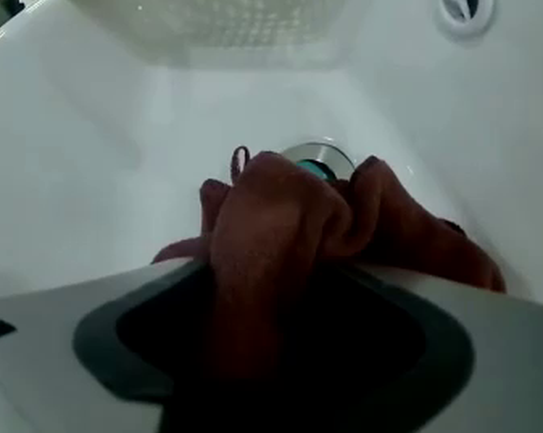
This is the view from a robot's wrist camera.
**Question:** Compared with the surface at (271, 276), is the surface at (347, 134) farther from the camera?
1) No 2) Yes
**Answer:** 2)

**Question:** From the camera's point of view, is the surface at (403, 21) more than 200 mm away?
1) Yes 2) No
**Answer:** 2)

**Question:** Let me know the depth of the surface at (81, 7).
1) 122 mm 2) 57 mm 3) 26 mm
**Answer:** 1)

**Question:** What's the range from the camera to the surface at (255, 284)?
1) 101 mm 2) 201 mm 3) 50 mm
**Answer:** 1)

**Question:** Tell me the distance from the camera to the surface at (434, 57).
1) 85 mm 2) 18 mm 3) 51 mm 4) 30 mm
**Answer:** 1)

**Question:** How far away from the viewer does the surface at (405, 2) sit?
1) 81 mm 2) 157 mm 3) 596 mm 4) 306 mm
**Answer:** 1)

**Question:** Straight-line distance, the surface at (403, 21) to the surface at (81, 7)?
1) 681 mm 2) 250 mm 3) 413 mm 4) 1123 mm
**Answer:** 2)

